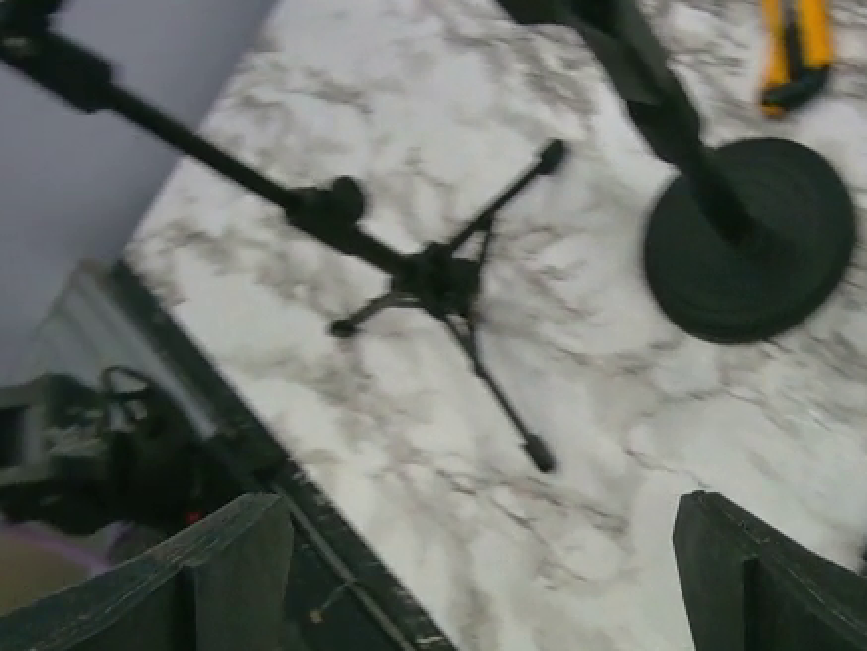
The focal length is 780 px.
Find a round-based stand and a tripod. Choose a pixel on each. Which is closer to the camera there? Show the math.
Round-based stand: pixel (735, 292), depth ≈ 38.6 cm
Tripod: pixel (435, 280), depth ≈ 42.7 cm
Compare the depths: 38.6 < 42.7
Closer to the camera: round-based stand
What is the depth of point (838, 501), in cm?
35.6
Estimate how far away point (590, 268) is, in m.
0.450
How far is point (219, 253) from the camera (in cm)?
63.1
